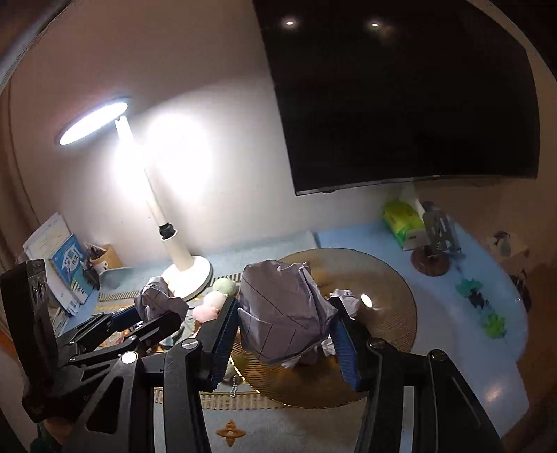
How much distance lies between point (x=341, y=283) and the wicker bowl at (x=390, y=279), point to point in mm? Answer: ~85 millimetres
How much distance lies between the paper ball at (x=282, y=310) and point (x=249, y=367), point to point in mm? Answer: ~186 millimetres
How much distance lies between point (x=310, y=340) and point (x=192, y=240), point to point in mm? Answer: ~501 millimetres
How much distance lies between point (x=169, y=323) and point (x=314, y=114), point to point in mm? Answer: ~340 millimetres
What's the camera's distance to the wicker bowl at (x=390, y=279) in mm? Answer: ~291 millimetres
For this image, determine the depth of point (x=192, y=240). (in mm) Answer: ~534 millimetres
